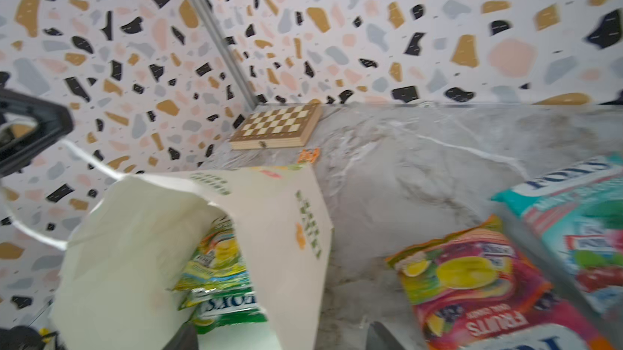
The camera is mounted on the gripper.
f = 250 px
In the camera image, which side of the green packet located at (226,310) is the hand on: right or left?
right
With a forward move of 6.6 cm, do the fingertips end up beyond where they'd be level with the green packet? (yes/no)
No.
